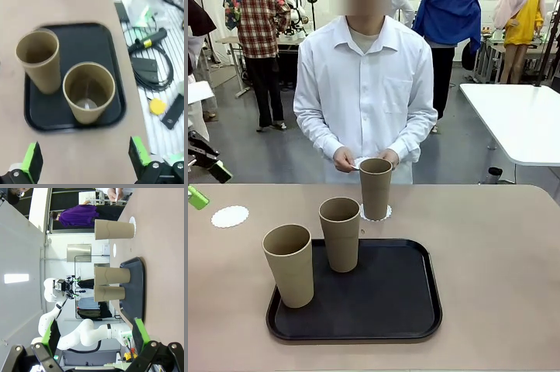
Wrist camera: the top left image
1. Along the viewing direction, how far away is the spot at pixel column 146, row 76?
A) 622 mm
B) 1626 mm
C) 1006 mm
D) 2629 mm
A
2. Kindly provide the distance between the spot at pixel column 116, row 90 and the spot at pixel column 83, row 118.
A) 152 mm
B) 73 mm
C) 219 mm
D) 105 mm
A
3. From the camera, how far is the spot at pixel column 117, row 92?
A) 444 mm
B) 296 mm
A
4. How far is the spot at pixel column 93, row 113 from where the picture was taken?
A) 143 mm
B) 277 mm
B
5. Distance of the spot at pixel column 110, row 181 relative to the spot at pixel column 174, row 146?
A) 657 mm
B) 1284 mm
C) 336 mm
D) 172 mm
C
